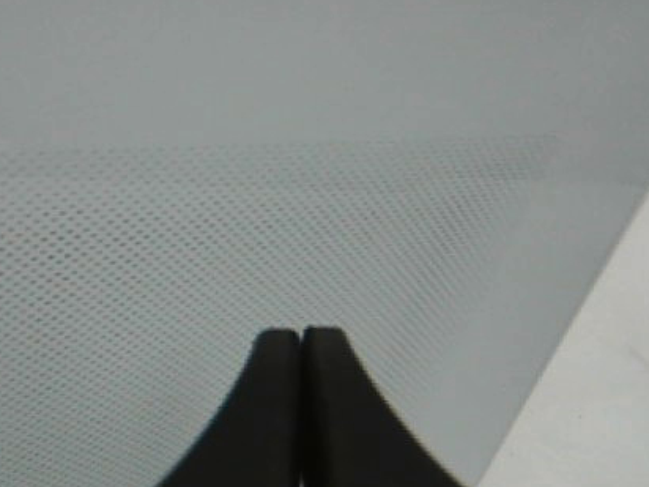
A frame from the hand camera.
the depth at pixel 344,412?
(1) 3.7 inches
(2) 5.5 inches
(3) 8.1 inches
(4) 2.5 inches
1
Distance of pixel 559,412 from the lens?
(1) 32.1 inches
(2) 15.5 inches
2
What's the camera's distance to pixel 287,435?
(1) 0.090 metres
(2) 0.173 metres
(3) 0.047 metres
1
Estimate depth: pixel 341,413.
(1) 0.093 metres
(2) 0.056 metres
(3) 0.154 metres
1
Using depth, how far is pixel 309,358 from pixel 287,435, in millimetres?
18 millimetres
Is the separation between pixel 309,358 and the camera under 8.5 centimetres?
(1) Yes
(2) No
2
